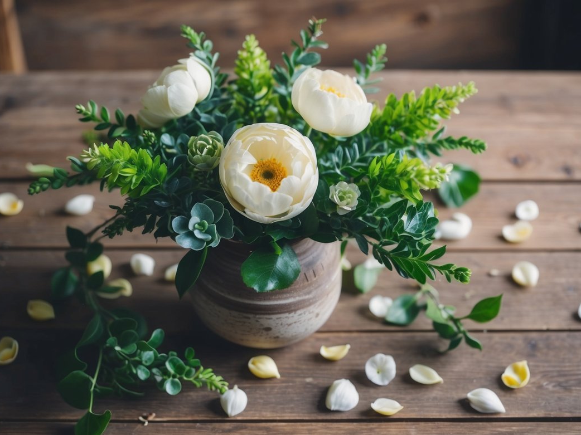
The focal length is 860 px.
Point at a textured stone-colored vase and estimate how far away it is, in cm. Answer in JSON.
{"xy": [267, 307], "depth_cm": 80.0}
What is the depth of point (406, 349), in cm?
88.8
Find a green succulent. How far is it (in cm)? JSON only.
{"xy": [203, 225], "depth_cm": 71.1}
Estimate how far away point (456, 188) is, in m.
1.046
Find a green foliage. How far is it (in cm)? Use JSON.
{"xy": [442, 314], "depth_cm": 90.7}
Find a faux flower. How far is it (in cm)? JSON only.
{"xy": [268, 172], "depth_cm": 71.8}
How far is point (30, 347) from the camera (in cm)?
88.8
